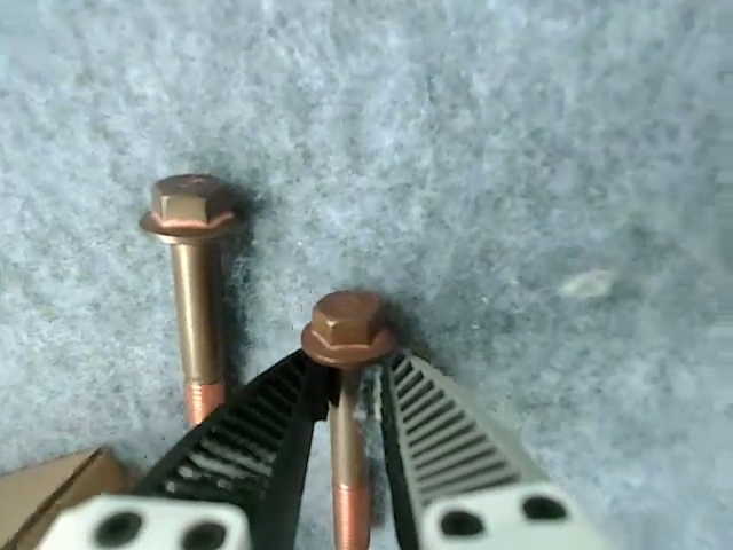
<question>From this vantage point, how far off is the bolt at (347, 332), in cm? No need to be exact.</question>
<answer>11 centimeters</answer>
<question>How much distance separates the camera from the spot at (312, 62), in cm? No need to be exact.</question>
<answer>10 centimeters</answer>
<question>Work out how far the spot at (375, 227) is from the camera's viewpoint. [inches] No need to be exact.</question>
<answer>4 inches</answer>
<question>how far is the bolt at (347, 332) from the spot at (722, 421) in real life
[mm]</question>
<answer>89 millimeters</answer>
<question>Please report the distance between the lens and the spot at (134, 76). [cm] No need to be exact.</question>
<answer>10 centimeters</answer>
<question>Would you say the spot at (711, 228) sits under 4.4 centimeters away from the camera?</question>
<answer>No</answer>
